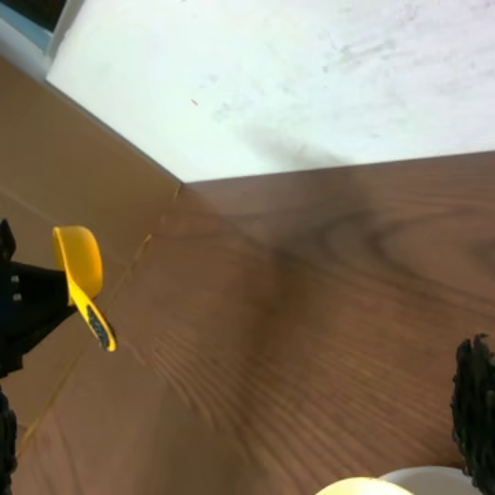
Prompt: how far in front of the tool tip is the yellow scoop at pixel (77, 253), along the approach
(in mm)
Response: around 233 millimetres

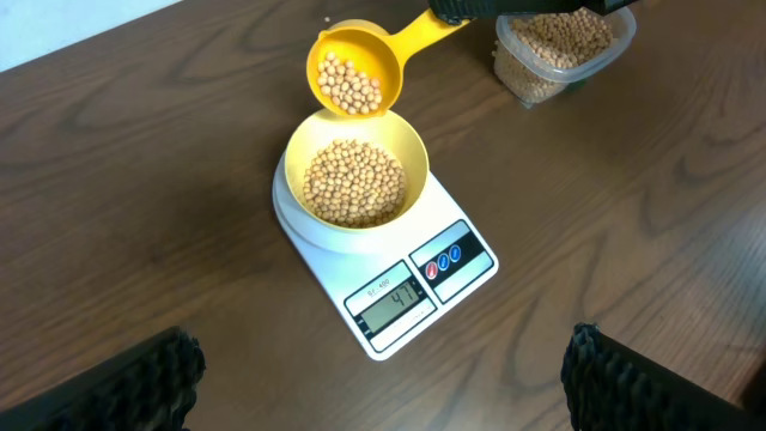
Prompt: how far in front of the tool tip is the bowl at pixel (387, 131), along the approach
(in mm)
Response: around 285 millimetres

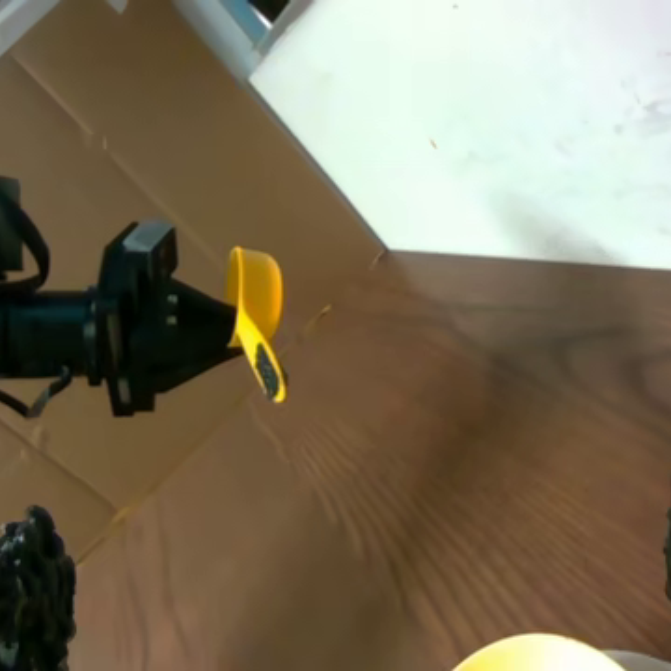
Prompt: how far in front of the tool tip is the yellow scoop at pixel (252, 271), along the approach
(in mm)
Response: around 281 millimetres

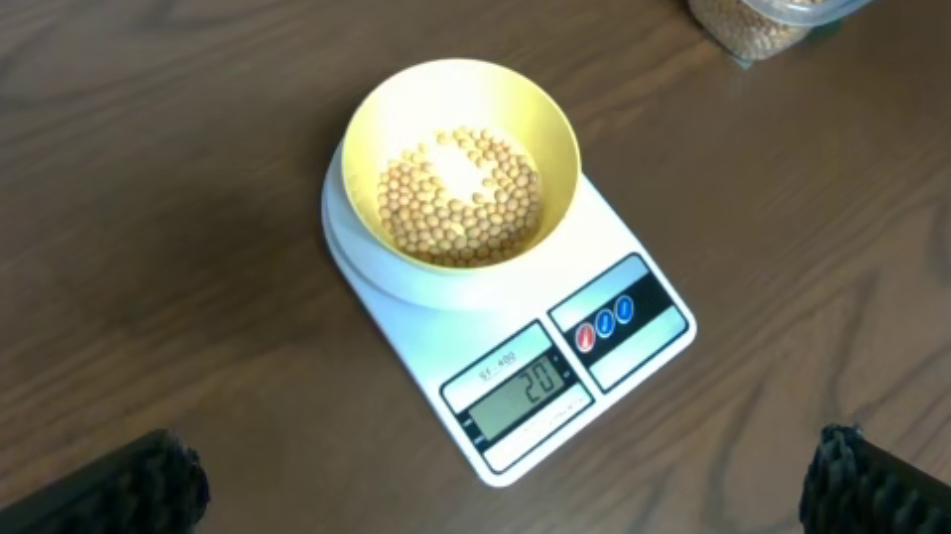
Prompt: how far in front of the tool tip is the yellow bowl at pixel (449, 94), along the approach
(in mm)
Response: around 288 millimetres

